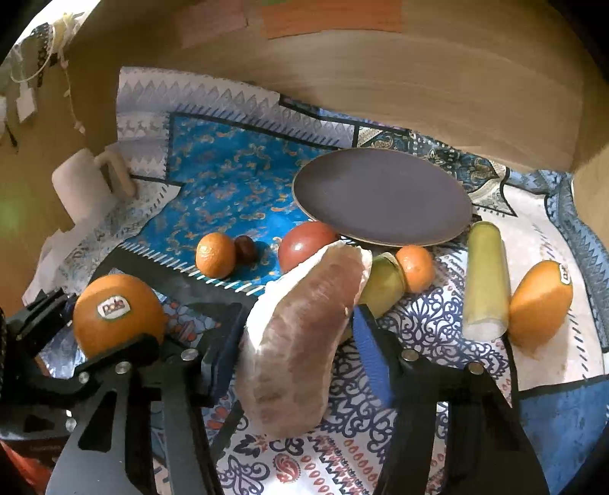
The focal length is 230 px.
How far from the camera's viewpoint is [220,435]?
3.76 inches

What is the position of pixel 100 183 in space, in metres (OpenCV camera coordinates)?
(-0.300, -0.105, 0.253)

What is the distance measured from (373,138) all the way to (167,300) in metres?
0.325

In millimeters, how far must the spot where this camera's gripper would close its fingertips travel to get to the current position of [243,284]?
71

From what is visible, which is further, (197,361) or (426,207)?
(426,207)

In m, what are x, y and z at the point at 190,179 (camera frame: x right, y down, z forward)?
(-0.159, -0.107, 0.312)

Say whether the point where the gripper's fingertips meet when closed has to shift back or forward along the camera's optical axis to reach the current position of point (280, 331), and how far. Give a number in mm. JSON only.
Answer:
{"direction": "back", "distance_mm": 38}

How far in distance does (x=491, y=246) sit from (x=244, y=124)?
304 millimetres

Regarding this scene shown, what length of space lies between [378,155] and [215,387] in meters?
0.316

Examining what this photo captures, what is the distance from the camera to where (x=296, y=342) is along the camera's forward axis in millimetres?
93

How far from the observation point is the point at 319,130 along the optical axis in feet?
1.030

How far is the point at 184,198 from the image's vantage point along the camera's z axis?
0.286 m

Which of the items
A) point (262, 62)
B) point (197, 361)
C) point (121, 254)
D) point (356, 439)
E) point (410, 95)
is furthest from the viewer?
point (262, 62)

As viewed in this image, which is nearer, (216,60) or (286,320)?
(286,320)

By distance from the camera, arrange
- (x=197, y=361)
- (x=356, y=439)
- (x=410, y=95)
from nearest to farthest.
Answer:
(x=197, y=361)
(x=356, y=439)
(x=410, y=95)

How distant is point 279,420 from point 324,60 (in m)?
0.397

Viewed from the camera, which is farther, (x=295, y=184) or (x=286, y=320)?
(x=295, y=184)

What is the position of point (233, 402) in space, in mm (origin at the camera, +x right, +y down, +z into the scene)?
(-37, 88, 114)

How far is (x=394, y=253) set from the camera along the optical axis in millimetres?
182

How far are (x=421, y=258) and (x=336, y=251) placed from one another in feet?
0.232

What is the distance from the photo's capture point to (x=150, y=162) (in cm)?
28.9

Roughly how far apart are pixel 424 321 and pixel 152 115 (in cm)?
36.8

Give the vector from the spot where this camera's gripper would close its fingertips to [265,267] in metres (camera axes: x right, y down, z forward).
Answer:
(-0.029, -0.023, 0.068)

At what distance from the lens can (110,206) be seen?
276 mm

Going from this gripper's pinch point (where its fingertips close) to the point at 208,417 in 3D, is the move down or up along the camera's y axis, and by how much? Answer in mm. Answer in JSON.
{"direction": "down", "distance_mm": 59}

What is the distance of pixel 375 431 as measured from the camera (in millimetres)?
95

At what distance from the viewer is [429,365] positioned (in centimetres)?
6.7
